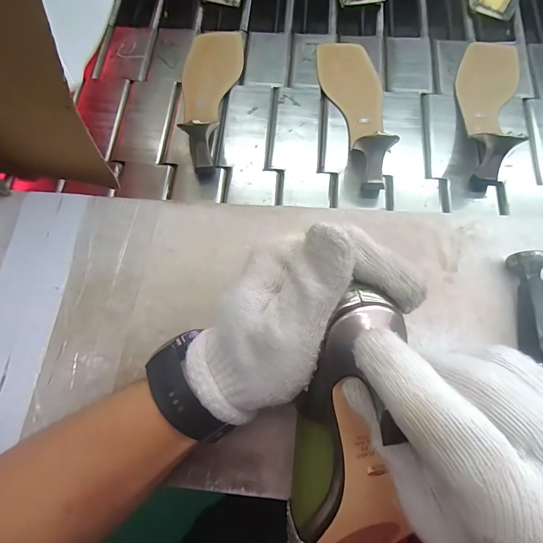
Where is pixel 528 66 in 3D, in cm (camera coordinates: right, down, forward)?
(34.1, -27.2, 45.6)

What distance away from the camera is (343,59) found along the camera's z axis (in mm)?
455

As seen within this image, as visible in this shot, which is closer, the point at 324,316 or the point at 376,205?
the point at 324,316

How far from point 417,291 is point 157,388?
16.2 centimetres

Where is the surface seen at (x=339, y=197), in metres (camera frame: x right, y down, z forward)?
(0.079, -0.086, 0.402)

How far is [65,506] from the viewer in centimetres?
20.0

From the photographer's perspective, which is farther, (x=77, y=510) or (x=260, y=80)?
(x=260, y=80)

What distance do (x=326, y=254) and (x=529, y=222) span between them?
0.282 metres

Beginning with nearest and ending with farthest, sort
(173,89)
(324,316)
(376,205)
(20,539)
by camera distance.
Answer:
(324,316) → (20,539) → (376,205) → (173,89)

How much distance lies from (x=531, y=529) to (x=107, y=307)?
0.305 meters

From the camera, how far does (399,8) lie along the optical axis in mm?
759

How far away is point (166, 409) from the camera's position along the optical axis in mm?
205

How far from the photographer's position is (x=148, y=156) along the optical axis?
16.50 inches

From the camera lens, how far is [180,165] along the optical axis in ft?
1.364

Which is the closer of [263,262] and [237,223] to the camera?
[263,262]

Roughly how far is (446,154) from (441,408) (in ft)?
1.260

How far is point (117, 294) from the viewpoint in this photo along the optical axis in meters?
0.309

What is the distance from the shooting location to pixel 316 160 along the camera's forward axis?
0.417 meters

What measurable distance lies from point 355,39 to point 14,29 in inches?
16.32

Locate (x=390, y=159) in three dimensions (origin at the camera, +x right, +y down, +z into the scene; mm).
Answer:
(144, -135, 416)

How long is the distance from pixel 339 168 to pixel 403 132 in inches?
3.84

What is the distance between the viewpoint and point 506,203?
0.393 metres

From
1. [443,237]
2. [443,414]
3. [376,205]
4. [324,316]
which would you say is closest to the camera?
[443,414]
